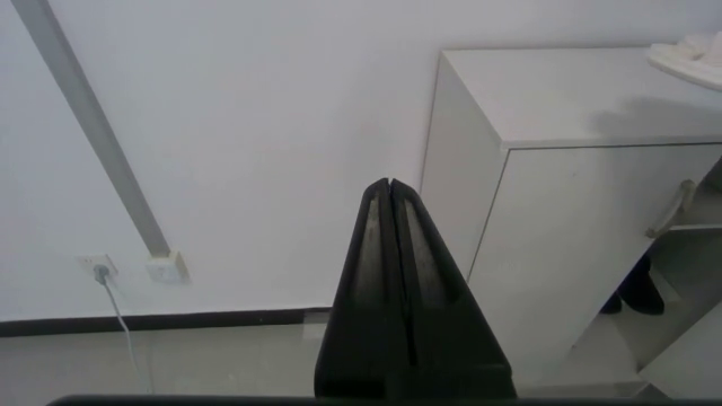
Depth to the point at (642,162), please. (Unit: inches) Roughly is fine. 14 in
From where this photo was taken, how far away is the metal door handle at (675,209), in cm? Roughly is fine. 40 cm
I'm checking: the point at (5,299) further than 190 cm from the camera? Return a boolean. false
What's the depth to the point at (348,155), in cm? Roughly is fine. 62 cm
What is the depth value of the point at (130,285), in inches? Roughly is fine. 31 in
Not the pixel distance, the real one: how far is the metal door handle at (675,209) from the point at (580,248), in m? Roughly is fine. 0.10 m
